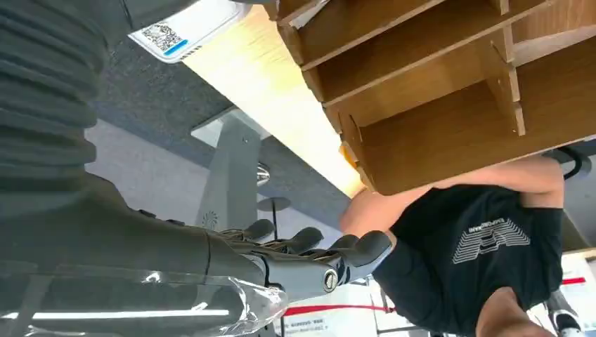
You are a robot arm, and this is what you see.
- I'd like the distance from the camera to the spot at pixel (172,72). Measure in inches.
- 47.4 inches
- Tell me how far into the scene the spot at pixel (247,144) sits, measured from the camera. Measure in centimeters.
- 146.4 centimeters
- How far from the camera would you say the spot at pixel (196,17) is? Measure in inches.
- 7.9 inches
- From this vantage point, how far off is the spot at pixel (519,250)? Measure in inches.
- 29.1 inches
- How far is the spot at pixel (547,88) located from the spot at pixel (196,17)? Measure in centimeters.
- 23.2 centimeters
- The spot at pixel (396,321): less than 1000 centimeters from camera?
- Yes
